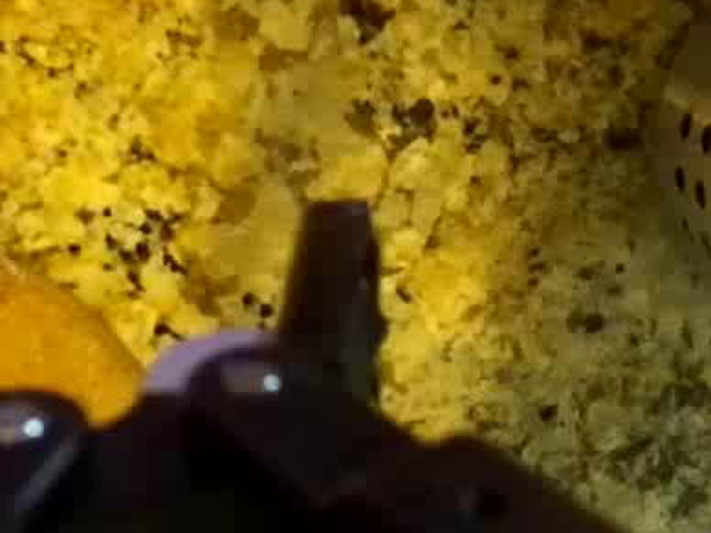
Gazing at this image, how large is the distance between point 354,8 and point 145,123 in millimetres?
65

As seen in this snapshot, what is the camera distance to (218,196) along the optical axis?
38.0 centimetres

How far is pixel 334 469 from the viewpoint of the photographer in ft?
0.33

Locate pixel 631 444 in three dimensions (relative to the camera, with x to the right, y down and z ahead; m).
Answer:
(0.088, 0.056, 0.425)

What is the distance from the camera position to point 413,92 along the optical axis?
0.38 m

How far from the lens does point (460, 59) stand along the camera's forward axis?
0.38 meters

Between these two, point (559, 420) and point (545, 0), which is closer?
point (545, 0)

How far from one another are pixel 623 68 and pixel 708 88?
0.04 m

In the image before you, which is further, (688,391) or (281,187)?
(688,391)

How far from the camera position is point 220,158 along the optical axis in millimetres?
376

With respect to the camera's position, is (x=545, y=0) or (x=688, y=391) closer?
(x=545, y=0)

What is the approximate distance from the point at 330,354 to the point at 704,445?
327mm

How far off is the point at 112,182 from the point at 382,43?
83 mm

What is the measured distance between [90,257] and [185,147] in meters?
0.04

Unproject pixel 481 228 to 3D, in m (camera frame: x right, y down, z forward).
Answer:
(0.037, -0.011, 0.394)

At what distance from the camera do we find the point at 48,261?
37.9 cm

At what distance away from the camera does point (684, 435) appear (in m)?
0.43

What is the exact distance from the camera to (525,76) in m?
0.38

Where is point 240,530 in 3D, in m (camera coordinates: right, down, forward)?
(-0.009, 0.022, 0.118)

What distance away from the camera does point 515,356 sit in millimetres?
409
